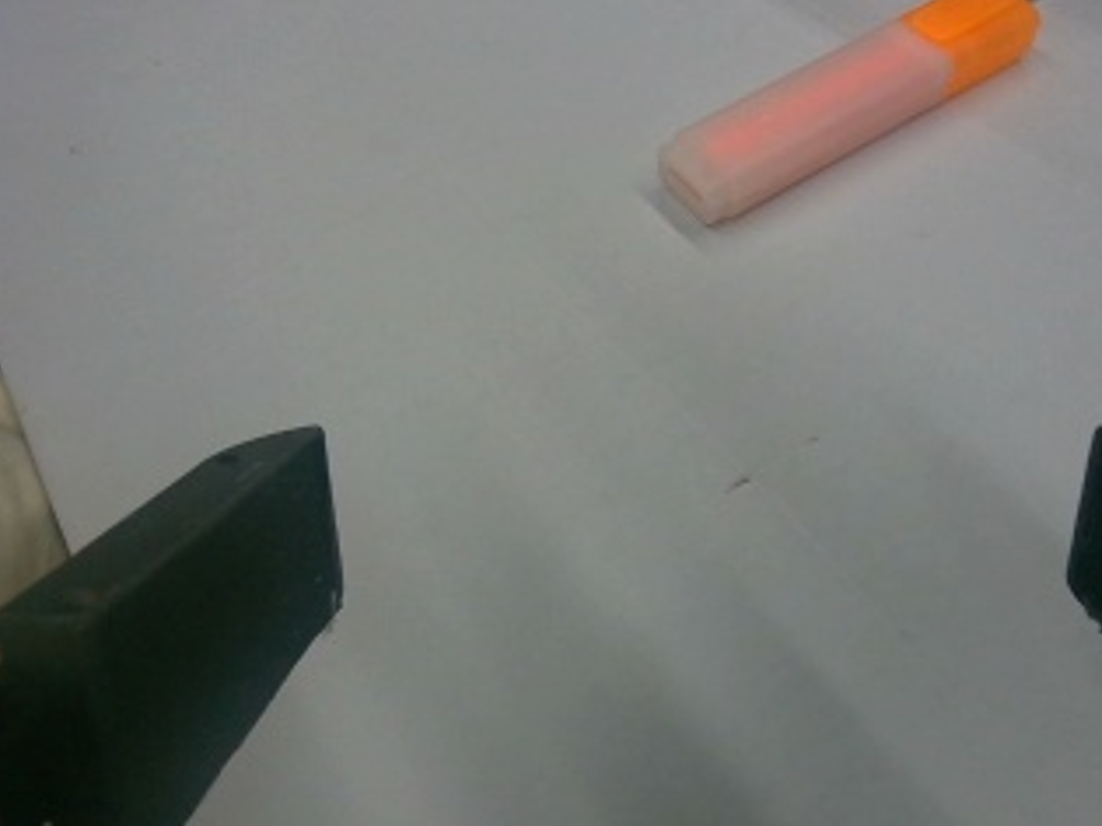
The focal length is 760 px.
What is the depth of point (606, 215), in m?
0.199
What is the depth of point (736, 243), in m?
0.191
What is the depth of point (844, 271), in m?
0.184
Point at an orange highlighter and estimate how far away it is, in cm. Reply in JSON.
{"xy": [848, 99], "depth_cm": 19.4}
